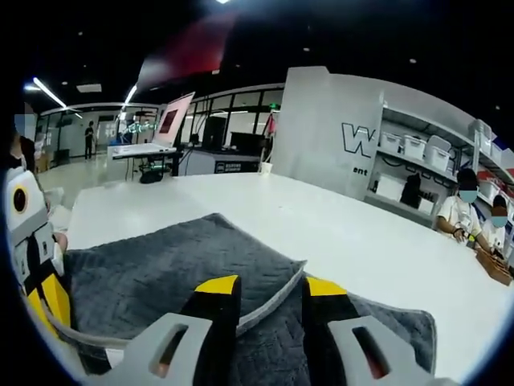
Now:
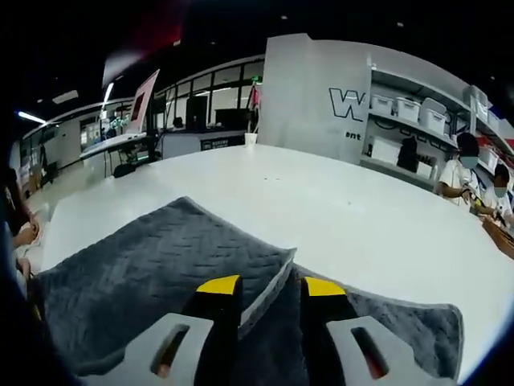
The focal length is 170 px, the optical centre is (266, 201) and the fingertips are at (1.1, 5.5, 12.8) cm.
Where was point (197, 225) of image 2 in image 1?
[230, 237]
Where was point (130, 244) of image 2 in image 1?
[174, 242]
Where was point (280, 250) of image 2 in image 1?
[294, 261]
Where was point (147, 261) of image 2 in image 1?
[191, 257]
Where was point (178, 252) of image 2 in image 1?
[217, 254]
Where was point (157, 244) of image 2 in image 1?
[198, 246]
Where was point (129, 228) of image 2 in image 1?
[170, 231]
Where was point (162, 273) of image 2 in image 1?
[206, 266]
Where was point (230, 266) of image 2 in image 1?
[257, 268]
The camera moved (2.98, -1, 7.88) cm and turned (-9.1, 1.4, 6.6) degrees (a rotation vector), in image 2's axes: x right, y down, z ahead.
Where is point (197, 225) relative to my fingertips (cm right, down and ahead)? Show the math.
Same point in image 1: (230, 237)
Lens distortion: too large to triangulate
Estimated depth ≈ 22.3 cm
Right of the camera ≈ -9.7 cm
Down from the camera ≈ 3.4 cm
From the fingertips = (right, down, depth) - fingertips = (-9.7, 3.4, 22.3) - (1.1, 5.5, 12.8) = (-10.8, -2.1, 9.5) cm
Between the fingers? no
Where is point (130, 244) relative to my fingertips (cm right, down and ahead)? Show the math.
Same point in image 1: (174, 242)
Lens distortion: too large to triangulate
Estimated depth ≈ 16.5 cm
Right of the camera ≈ -18.1 cm
Down from the camera ≈ 5.7 cm
From the fingertips = (right, down, depth) - fingertips = (-18.1, 5.7, 16.5) - (1.1, 5.5, 12.8) = (-19.2, 0.2, 3.7) cm
Between the fingers? no
